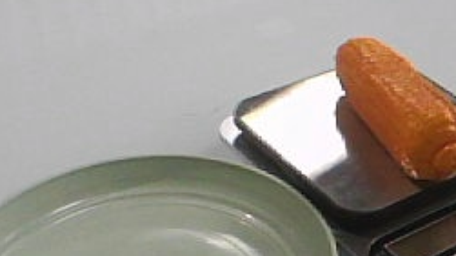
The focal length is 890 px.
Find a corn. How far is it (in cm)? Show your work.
Position in the image: (416, 122)
Edge pixels: (372, 132), (427, 82)
Span in the image = sqrt((427 - 372)**2 + (132 - 82)**2) = 74 px
True span ~ 4.3 cm
Depth = focal length * true span / span in the image = 890 * 4.3 / 74 = 51.7 cm
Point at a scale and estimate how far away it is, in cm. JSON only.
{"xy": [411, 231], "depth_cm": 48.9}
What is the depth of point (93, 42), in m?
0.716
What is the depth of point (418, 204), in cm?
50.0
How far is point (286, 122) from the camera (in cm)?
55.3
